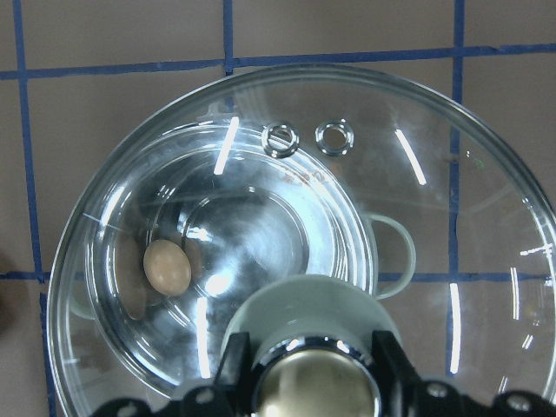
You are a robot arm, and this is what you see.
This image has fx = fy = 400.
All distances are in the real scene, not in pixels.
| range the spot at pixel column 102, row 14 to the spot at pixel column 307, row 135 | 350 mm. |
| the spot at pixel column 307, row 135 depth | 226 mm. |
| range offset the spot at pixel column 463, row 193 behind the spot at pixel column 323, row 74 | 223 mm. |
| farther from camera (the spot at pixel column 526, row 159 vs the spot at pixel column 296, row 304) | The spot at pixel column 526, row 159. |
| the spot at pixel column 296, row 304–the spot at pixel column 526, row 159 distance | 373 mm. |
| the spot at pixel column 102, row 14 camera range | 444 mm. |
